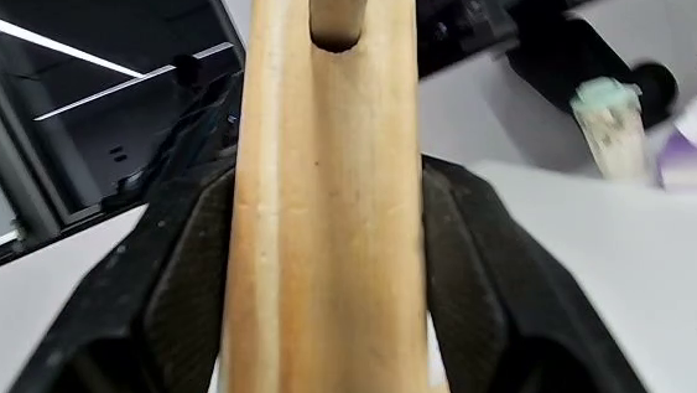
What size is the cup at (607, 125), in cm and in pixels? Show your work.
Real span ~ 17.4 cm
Endpoints: (602, 79), (615, 180)
Span in pixels = sqrt((615 - 602)**2 + (180 - 79)**2) = 102 px
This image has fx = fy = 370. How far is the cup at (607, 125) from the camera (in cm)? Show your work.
Distance from the camera = focal length * real span / span in pixels = 370 * 17.4 / 102 = 63.1 cm
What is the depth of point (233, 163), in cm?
8.8
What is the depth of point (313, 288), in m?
0.07
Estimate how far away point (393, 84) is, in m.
0.08
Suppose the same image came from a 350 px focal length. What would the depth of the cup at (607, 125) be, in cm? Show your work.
Distance from the camera = focal length * real span / span in pixels = 350 * 17.4 / 102 = 59.7 cm
